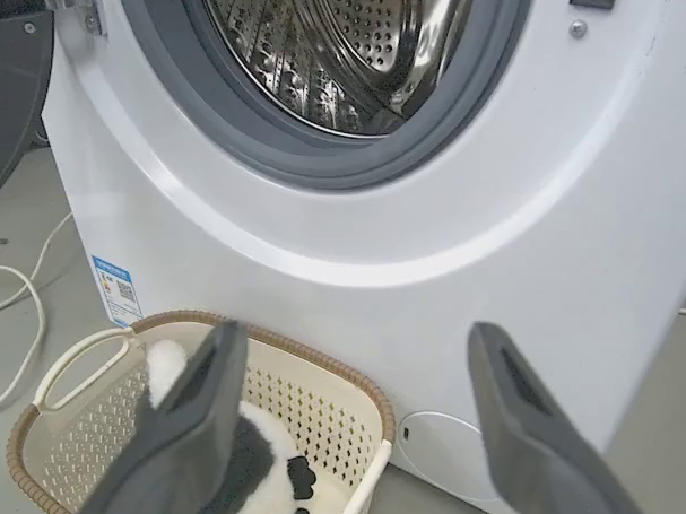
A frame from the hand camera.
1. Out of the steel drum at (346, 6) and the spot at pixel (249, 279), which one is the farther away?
steel drum at (346, 6)
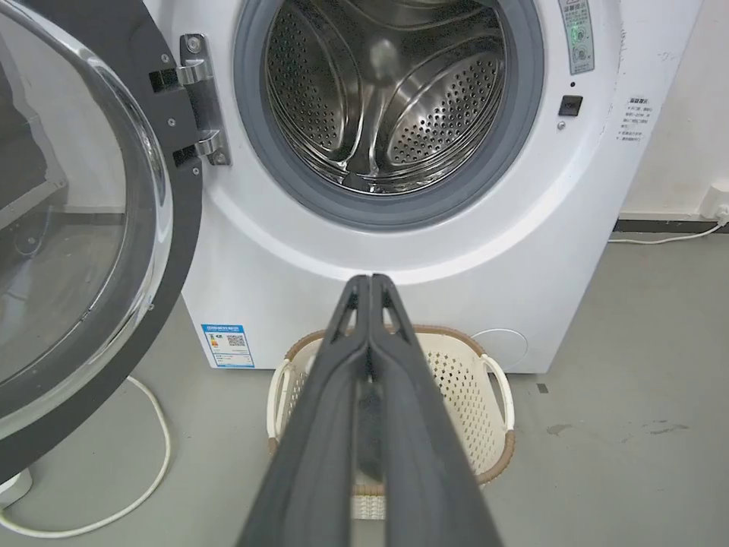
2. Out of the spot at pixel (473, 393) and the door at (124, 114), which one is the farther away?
spot at pixel (473, 393)
